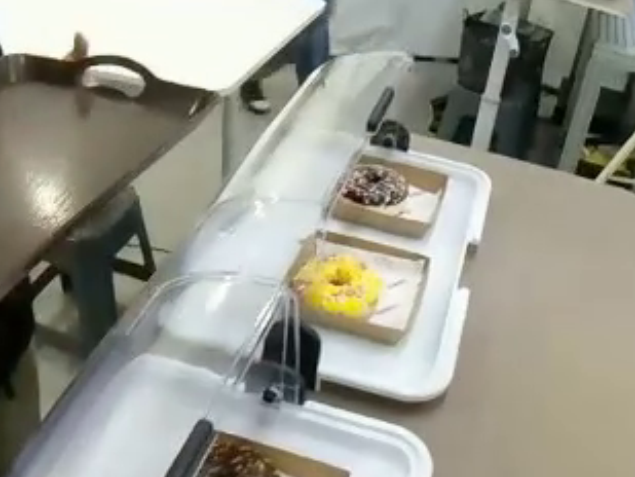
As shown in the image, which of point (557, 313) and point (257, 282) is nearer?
point (257, 282)

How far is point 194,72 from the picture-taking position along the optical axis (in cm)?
127.6

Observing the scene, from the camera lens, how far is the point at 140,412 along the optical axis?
25.26 inches

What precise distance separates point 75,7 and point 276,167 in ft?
3.343

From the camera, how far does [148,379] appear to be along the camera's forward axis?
26.40 inches

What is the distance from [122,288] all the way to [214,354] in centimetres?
139.9

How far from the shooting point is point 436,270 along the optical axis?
858 mm

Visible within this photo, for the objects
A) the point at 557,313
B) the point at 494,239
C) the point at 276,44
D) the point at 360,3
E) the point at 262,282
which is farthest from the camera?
the point at 360,3

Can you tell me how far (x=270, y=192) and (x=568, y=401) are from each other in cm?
36.7

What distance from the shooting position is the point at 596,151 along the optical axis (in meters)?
2.798

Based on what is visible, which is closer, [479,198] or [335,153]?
[335,153]

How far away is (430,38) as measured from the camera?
3.103 m

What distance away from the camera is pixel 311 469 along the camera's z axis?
60.2 cm

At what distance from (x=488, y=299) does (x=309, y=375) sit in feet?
0.882

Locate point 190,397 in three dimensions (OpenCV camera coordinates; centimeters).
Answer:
(-11.7, 14.2, 65.8)

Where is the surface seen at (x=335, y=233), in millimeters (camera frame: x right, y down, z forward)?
(21, -6, 862)

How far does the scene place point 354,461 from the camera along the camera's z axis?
625mm

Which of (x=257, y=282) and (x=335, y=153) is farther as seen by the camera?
(x=335, y=153)

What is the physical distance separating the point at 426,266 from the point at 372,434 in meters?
0.251

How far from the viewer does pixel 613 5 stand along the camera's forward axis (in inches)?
77.31

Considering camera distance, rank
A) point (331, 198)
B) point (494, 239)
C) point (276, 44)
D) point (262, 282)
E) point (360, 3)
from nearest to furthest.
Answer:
point (262, 282)
point (331, 198)
point (494, 239)
point (276, 44)
point (360, 3)

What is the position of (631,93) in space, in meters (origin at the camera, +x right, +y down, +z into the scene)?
(1.280, -0.613, 2.841)

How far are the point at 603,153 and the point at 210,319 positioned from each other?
246.4cm
